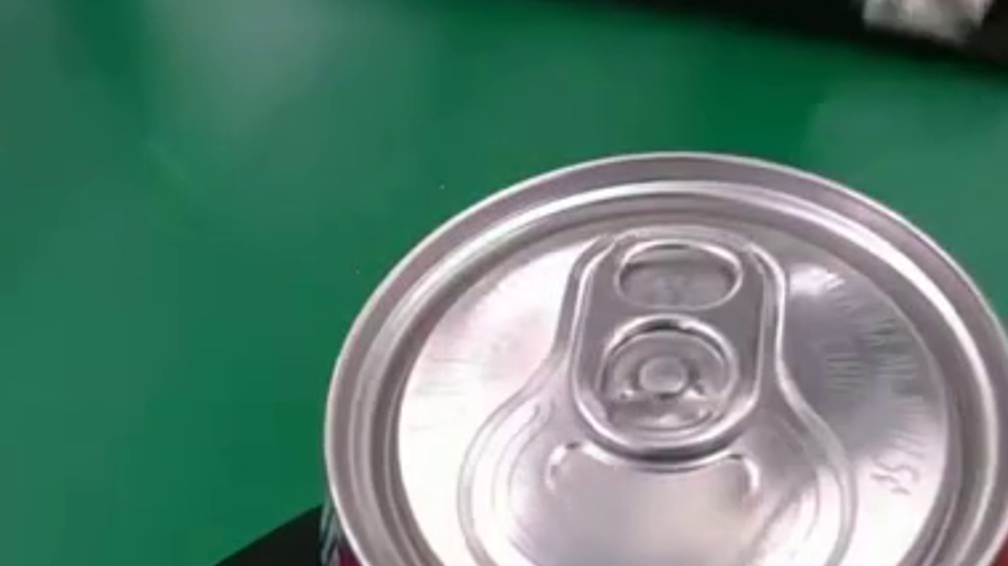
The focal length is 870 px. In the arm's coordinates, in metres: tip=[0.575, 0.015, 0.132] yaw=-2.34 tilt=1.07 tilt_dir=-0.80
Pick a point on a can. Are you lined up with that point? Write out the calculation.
Can: pixel (682, 431)
Spot straight below the gripper: (663, 520)
Gap right in the picture ≈ -0.004 m
Gap up in the picture ≈ -0.013 m, after correcting for the viewing angle (in raw pixels, the point is above the landing spot)
Picture right, in the arm's axes = (cos(yaw), sin(yaw)) = (cos(-2.34), sin(-2.34)) = (-0.696, -0.718)
Picture up, in the arm's axes = (-sin(yaw), cos(yaw)) = (0.718, -0.696)
Move = gap right · picture right + gap up · picture up = -0.004 · (-0.696, -0.718) + (-0.013) · (0.718, -0.696) = (-0.007, 0.012) m
Goal = tip + move = (0.575, 0.015) + (-0.007, 0.012) = (0.568, 0.027) m
Distance to move = √((-0.007)² + 0.012²) = 0.014 m
Lined up (within 0.02 m)? 0.014 < 0.02, so yes
